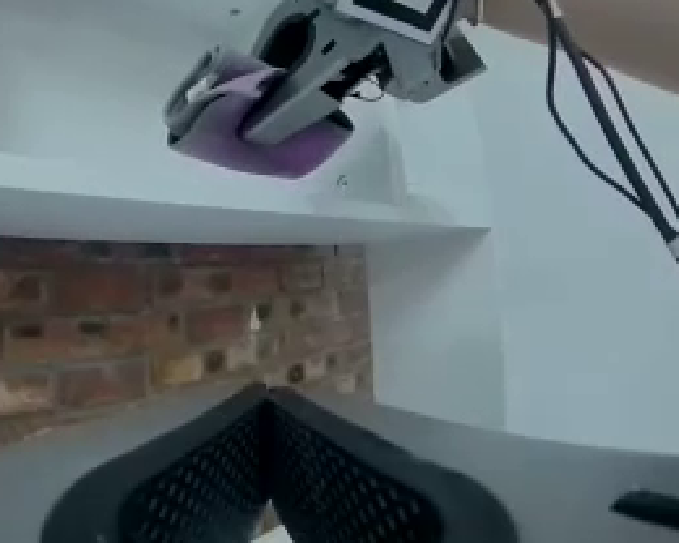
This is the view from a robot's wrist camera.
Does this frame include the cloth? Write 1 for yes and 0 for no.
1
